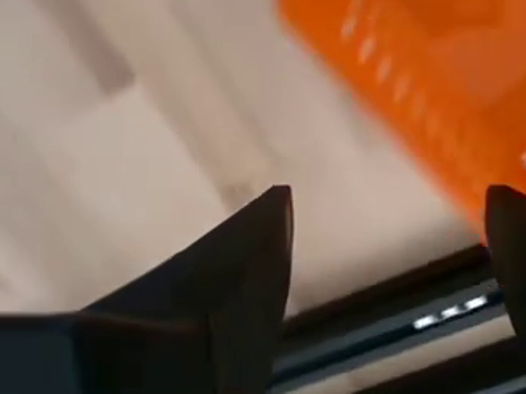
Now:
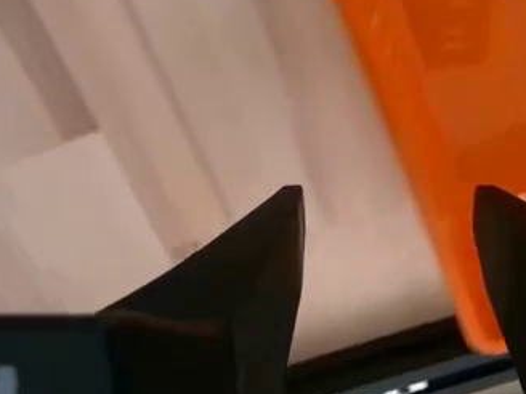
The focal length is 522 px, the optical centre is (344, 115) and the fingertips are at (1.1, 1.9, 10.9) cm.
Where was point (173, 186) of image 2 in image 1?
[216, 130]
